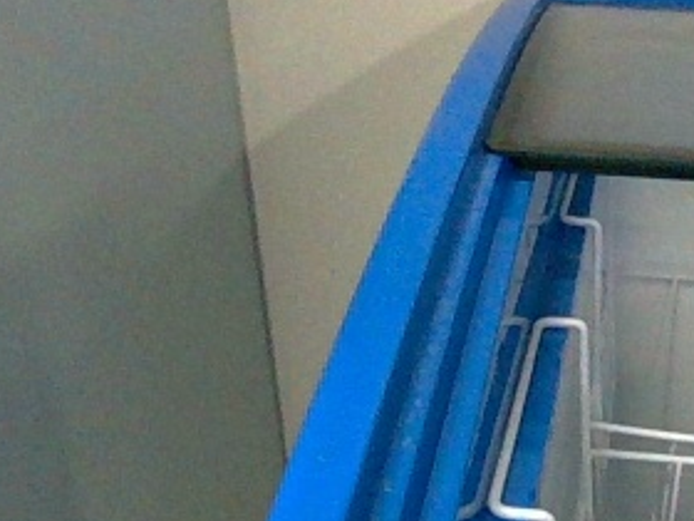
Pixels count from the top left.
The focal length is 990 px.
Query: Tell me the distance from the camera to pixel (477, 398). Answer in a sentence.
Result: The scene depth at pixel (477, 398) is 323 millimetres.
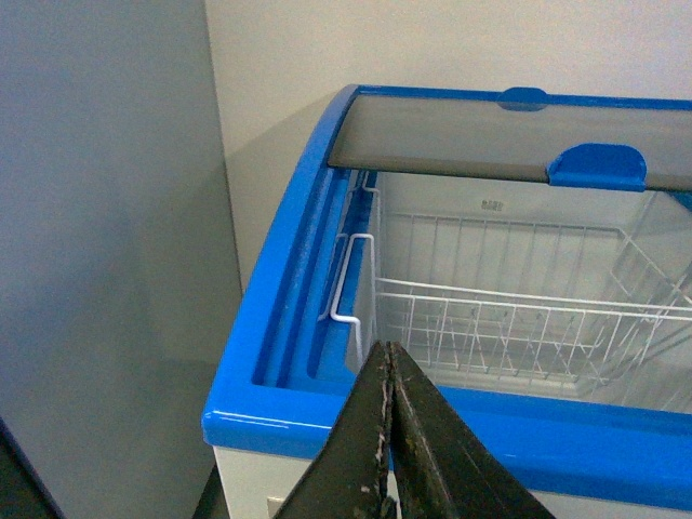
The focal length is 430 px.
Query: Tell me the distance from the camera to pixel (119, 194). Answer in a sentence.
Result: The scene depth at pixel (119, 194) is 516 millimetres.
